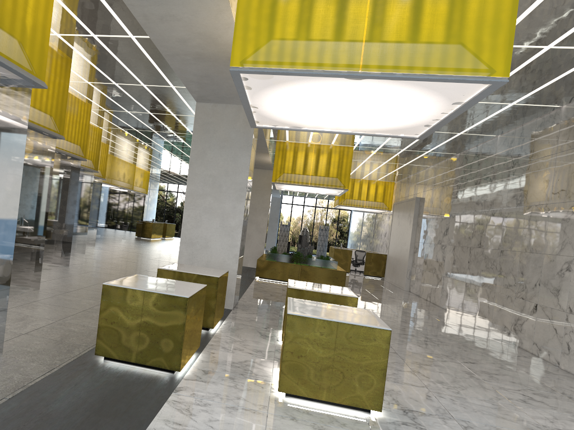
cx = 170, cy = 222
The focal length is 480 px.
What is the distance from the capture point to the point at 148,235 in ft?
140

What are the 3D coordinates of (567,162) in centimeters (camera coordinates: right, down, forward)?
(899, -135, 1083)

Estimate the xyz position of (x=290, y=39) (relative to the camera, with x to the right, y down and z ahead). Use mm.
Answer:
(1448, -2208, 5773)

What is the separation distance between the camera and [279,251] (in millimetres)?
22338

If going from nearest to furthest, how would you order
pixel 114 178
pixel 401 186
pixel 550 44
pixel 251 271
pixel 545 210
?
pixel 550 44
pixel 545 210
pixel 251 271
pixel 401 186
pixel 114 178

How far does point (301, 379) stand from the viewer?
6.25m

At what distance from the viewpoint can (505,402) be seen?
7.35 m

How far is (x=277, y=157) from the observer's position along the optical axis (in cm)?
2001

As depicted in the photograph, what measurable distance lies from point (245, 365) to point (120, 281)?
243 centimetres

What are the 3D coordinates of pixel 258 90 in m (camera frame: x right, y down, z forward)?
(1.25, -1.86, 6.78)

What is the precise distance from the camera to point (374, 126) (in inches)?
317

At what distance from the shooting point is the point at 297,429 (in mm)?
5416

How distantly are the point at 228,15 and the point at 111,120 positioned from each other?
1295 centimetres

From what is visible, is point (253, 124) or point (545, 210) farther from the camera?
point (545, 210)

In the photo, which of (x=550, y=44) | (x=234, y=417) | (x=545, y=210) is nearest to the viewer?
(x=234, y=417)

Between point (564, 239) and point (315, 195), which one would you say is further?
point (315, 195)

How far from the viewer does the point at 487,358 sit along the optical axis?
33.7 ft

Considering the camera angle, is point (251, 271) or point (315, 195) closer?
point (251, 271)

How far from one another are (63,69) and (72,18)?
95.8 inches

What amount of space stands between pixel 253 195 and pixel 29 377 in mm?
21274

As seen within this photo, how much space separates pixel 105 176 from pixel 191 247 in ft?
51.0

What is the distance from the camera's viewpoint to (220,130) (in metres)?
12.7

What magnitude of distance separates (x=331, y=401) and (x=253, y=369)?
1.55 metres
